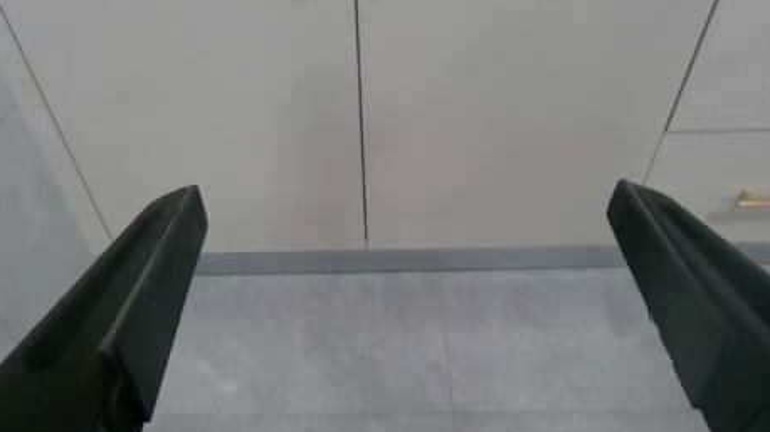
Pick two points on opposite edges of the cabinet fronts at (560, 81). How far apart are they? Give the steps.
Actual size ≈ 41.6 cm
Edge pixels: (363, 81), (681, 81)
Size in pixels = 681 − 363 = 318 px
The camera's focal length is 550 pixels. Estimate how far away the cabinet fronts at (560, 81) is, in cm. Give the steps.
Distance = focal length × actual size / size in pixels = 550 × 41.6 / 318 = 71.9 cm
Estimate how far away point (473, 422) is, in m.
0.845
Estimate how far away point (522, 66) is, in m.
0.699
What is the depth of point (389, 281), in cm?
102.4
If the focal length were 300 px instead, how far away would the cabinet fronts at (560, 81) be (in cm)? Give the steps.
Distance = focal length × actual size / size in pixels = 300 × 41.6 / 318 = 39.2 cm
